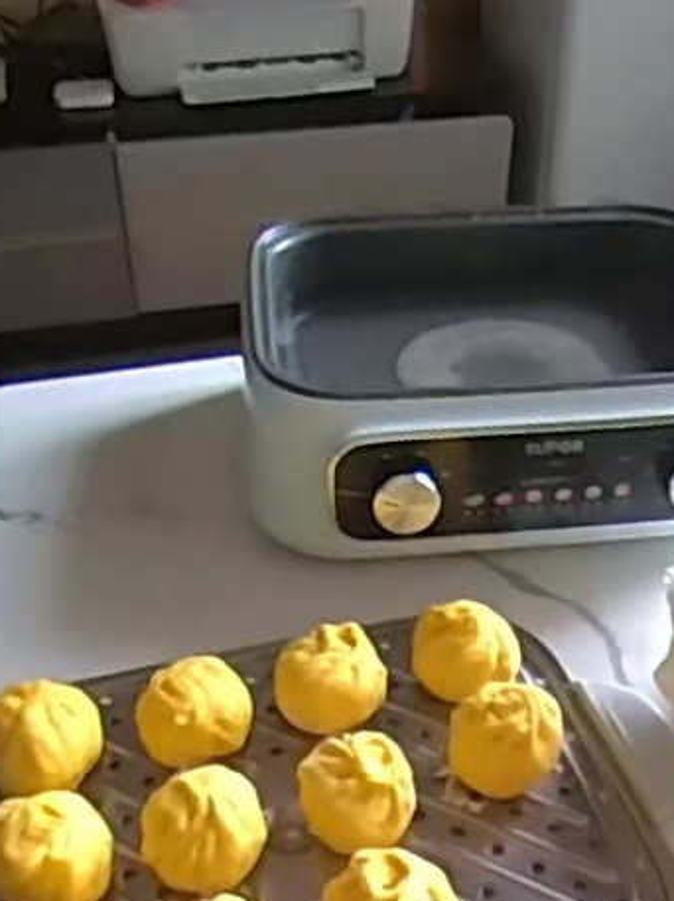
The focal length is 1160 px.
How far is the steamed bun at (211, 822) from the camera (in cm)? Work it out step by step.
Endpoints: (204, 765), (203, 896)
Real span ≈ 5.7 cm
Span in pixels = √((204 − 203)² + (896 − 765)²) = 131 px
Distance = focal length × real span / span in pixels = 1160 × 5.7 / 131 = 50.5 cm
